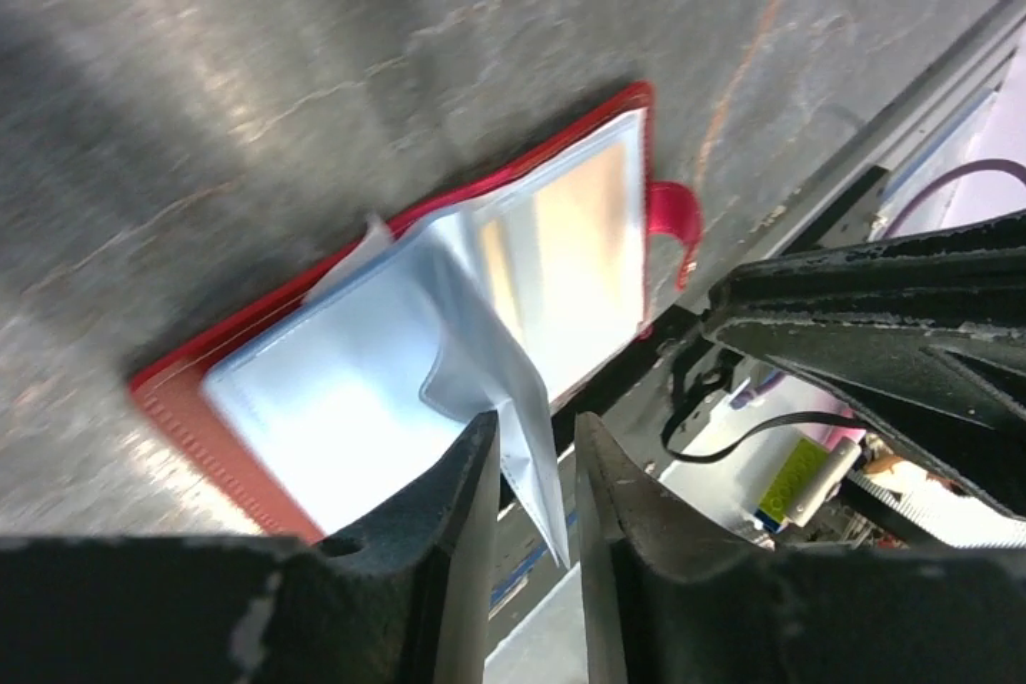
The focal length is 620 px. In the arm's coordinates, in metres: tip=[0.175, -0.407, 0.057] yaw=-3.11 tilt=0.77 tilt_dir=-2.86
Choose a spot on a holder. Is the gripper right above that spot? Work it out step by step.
Holder: at (177, 406)
Where the gripper would land: (442, 347)
Gap right in the picture ≈ -0.063 m
Gap up in the picture ≈ 0.015 m (measured in the arm's xy plane; from this camera angle, the point appears below the landing spot)
Picture right, in the arm's axes = (cos(yaw), sin(yaw)) = (cos(-3.11), sin(-3.11)) = (-1.000, -0.032)
Picture up, in the arm's axes = (-sin(yaw), cos(yaw)) = (0.032, -1.000)
Move = gap right * picture right + gap up * picture up = -0.063 * (-1.000, -0.032) + 0.015 * (0.032, -1.000) = (0.063, -0.013) m
Goal = tip + move = (0.175, -0.407) + (0.063, -0.013) = (0.238, -0.420) m
Distance to move = sqrt(0.063^2 + (-0.013)^2) = 0.064 m
Lined up (within 0.02 m)? 0.064 >= 0.02, so no
